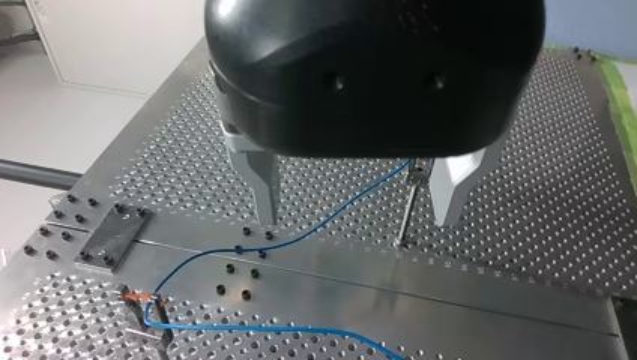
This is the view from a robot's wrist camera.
### How far apart, point to point, are the spot at <541, 113> and the spot at <54, 90>, in m? Format: JSON
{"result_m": 1.948}

### Which of the spot at <102, 132> or the spot at <424, 339> is the shorter distance from the camera? Format: JSON
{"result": "spot at <424, 339>"}

### please estimate depth for the spot at <17, 179>
Answer in m. Format: JSON
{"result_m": 0.693}

### How far into the scene is the spot at <394, 162>, counting from the camera, in m? Format: JSON
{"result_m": 0.699}

### whether the spot at <38, 39> is farther from the viewer than the spot at <541, 113>
Format: JSON
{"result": true}

### Depth of the spot at <54, 90> from the viewer, in m? Format: JSON
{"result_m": 1.966}

